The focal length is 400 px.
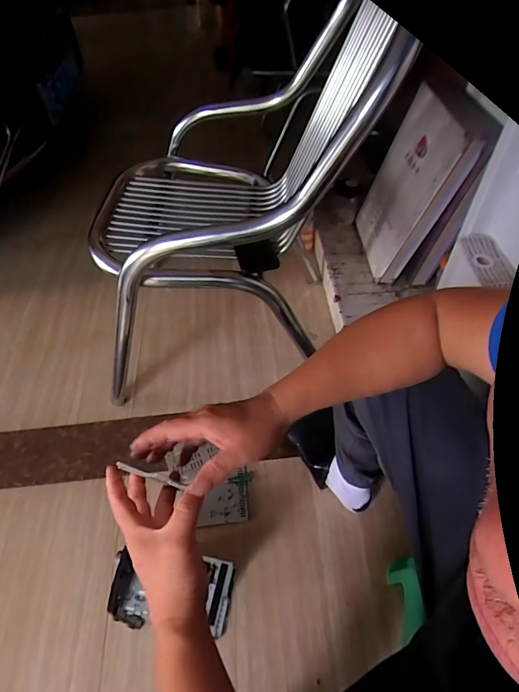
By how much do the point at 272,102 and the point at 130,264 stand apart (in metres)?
0.61

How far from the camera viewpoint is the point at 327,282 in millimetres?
1296

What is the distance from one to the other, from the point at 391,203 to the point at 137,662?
4.194 feet

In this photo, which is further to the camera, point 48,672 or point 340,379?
point 48,672

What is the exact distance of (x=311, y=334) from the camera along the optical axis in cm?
125.0

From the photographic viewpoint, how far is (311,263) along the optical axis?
4.607 feet

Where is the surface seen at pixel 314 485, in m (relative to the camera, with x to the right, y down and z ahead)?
(0.126, 0.321, 0.924)

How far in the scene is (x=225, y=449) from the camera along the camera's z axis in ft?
1.31

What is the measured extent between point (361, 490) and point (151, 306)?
87.4 centimetres

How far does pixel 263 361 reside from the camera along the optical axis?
46.91 inches

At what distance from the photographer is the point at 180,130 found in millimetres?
1089

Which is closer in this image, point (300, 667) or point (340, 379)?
point (340, 379)

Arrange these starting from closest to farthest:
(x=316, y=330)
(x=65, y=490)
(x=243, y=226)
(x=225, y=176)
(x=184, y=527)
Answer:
(x=184, y=527), (x=243, y=226), (x=65, y=490), (x=225, y=176), (x=316, y=330)

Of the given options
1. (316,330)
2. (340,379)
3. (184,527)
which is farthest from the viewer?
(316,330)

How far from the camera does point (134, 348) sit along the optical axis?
1176 millimetres

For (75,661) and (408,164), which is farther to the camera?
(408,164)

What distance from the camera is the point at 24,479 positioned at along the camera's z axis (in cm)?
96.2

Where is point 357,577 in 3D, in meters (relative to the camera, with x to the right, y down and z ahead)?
(0.196, 0.463, 0.806)

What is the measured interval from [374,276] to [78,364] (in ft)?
3.00

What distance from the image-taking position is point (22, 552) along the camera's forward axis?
873 mm

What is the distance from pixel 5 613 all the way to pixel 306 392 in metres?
0.83

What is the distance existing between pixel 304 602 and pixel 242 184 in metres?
0.99

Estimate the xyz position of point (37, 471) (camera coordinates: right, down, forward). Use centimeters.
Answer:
(-53.4, 30.2, 96.9)
